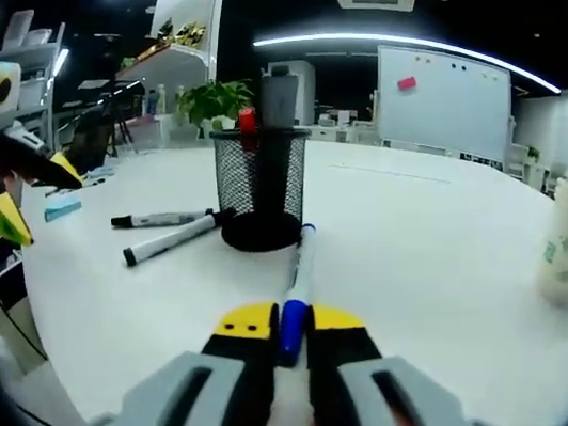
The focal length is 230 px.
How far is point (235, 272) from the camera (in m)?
0.156
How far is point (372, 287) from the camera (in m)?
0.141
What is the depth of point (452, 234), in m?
0.207
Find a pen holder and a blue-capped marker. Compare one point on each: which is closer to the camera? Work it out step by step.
Pen holder: pixel (259, 163), depth: about 15.9 cm
Blue-capped marker: pixel (296, 308), depth: about 10.8 cm
Comparison: 10.8 < 15.9
Closer to the camera: blue-capped marker
